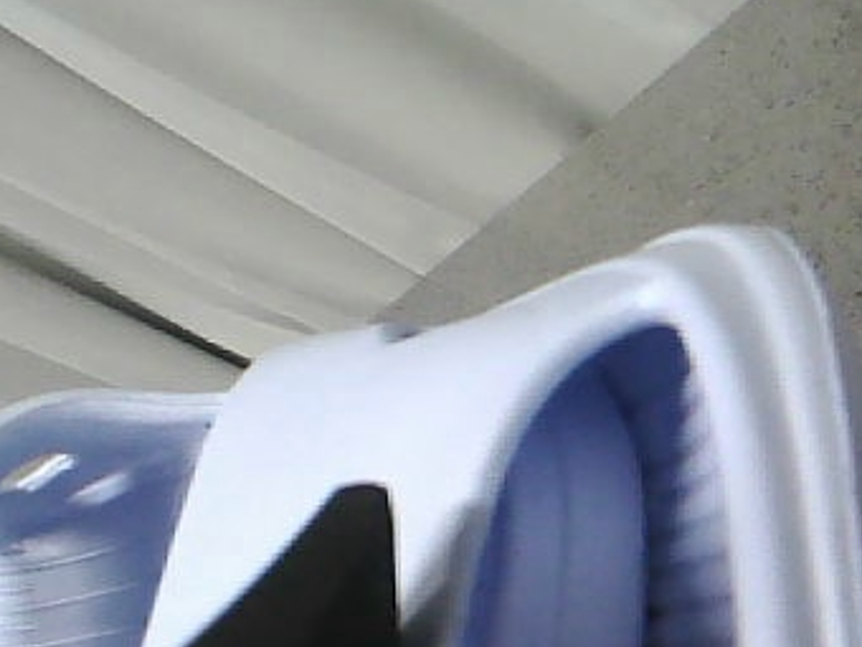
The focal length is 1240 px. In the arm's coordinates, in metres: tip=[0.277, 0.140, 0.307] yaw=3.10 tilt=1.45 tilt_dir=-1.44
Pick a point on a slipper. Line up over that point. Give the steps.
Slipper: at (799, 404)
Where the gripper would land: (709, 604)
Gap right in the image ≈ 0.023 m
Gap up in the image ≈ 0.002 m
Image right, in the arm's axes = (cos(yaw), sin(yaw)) = (cos(3.10), sin(3.10)) = (-0.999, 0.042)
Image up, in the arm's axes = (-sin(yaw), cos(yaw)) = (-0.042, -0.999)
Move = gap right * image right + gap up * image up = 0.023 * (-0.999, 0.042) + 0.002 * (-0.042, -0.999) = (-0.023, -0.001) m
Target = tip + move = (0.277, 0.140) + (-0.023, -0.001) = (0.254, 0.139) m
Distance to move = sqrt((-0.023)^2 + (-0.001)^2) = 0.023 m
Lined up before the move (within 0.02 m)? 0.023 >= 0.02, so no
